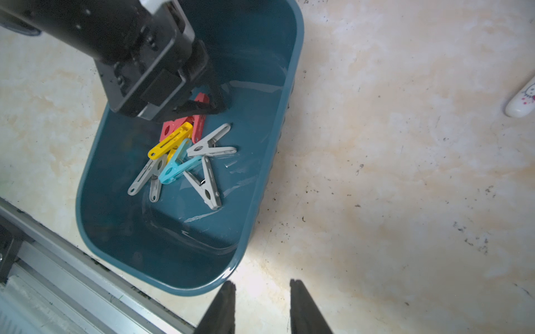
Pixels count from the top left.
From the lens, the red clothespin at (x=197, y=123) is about twenty-one centimetres away.
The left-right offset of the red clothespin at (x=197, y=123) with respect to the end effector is eight centimetres left.
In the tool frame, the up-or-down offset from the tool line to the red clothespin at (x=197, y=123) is four centimetres up.
